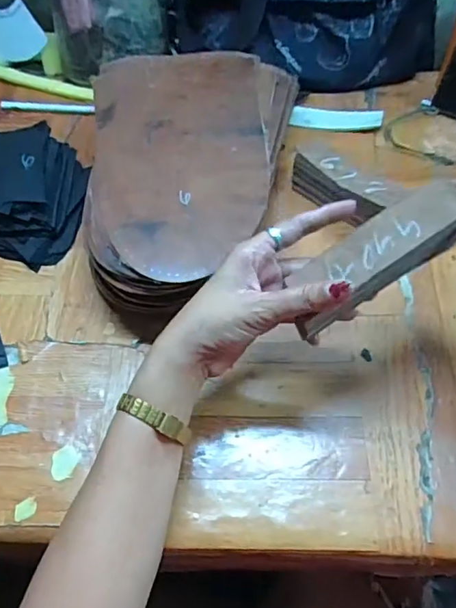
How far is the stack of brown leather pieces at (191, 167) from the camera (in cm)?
50.6
